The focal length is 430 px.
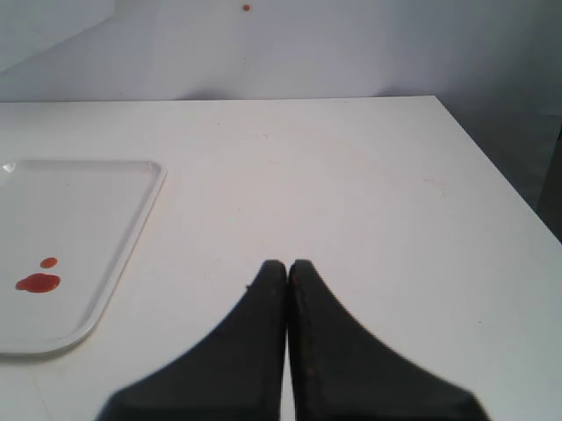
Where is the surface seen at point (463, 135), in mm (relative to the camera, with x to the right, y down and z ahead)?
(249, -78, 592)

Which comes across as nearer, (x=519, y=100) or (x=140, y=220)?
(x=140, y=220)

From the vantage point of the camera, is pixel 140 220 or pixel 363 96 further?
pixel 363 96

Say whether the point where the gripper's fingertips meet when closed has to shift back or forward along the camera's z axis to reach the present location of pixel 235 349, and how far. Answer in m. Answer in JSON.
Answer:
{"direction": "back", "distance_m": 0.048}

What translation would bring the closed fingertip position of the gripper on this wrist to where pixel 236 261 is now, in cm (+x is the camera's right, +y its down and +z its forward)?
(-4.0, 2.8, 26.4)

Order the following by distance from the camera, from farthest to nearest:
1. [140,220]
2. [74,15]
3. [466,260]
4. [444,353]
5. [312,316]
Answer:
[74,15] > [140,220] > [466,260] > [444,353] > [312,316]

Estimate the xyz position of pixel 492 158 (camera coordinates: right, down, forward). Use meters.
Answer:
(0.379, -0.062, 0.779)

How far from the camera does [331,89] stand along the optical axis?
70.5 centimetres

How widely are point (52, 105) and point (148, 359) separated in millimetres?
528

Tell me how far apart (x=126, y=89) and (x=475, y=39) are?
1.785ft

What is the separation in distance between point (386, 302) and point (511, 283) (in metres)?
0.109

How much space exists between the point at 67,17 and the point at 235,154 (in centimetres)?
32.2

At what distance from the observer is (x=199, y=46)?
0.660 m

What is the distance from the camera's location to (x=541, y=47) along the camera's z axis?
0.659m

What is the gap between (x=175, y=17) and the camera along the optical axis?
2.072 feet

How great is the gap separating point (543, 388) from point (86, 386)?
0.978 ft

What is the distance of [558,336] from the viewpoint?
318 mm

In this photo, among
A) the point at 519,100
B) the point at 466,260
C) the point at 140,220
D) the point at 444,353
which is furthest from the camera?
the point at 519,100

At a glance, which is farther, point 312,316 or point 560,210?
point 560,210

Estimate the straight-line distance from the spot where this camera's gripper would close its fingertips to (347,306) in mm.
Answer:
234

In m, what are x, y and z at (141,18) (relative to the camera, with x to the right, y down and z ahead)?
(-0.199, -0.251, 0.628)

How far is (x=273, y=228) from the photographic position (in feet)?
1.391

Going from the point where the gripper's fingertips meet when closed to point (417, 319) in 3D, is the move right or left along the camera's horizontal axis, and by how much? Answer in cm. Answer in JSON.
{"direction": "right", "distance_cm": 10.3}

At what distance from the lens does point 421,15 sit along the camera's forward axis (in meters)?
0.638

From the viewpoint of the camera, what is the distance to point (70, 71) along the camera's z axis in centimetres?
67.1

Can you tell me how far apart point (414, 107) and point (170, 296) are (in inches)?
19.26

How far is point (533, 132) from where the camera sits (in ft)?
2.425
